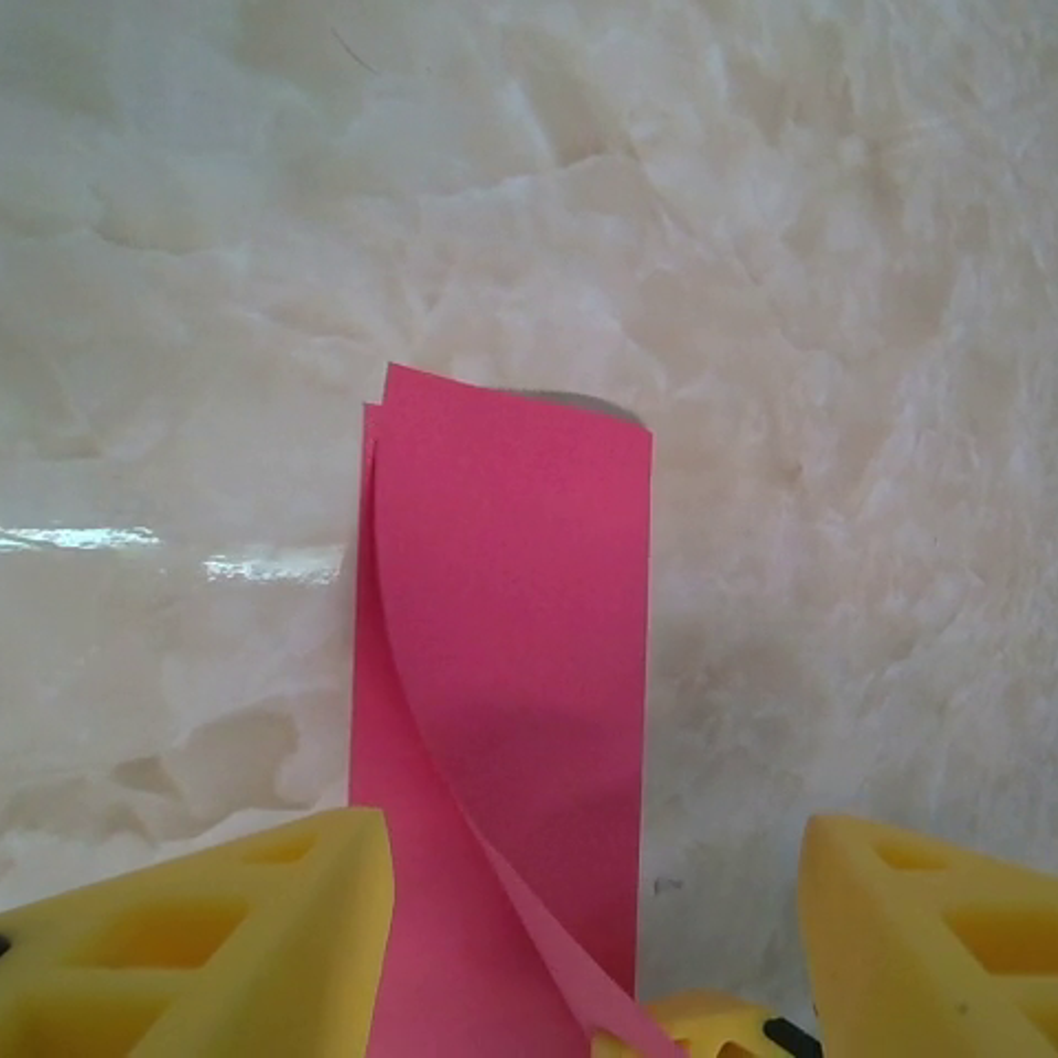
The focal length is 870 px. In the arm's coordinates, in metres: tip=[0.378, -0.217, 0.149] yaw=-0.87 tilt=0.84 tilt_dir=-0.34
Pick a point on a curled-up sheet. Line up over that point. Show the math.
Curled-up sheet: at (503, 519)
Going straight down, the gripper lands at: (178, 661)
Gap right in the image ~ 0.086 m
Gap up in the image ~ 0.028 m
Image right, in the arm's axes = (cos(yaw), sin(yaw)) = (cos(-0.87), sin(-0.87)) = (0.645, -0.764)
Image up, in the arm's axes = (-sin(yaw), cos(yaw)) = (0.764, 0.645)
Move = gap right * image right + gap up * image up = 0.086 * (0.645, -0.764) + 0.028 * (0.764, 0.645) = (0.077, -0.048) m
New position = tip + move = (0.378, -0.217) + (0.077, -0.048) = (0.455, -0.265) m
Distance to move = sqrt(0.077**2 + (-0.048)**2) = 0.091 m
Lined up before the move (within 0.02 m)? 0.091 >= 0.02, so no
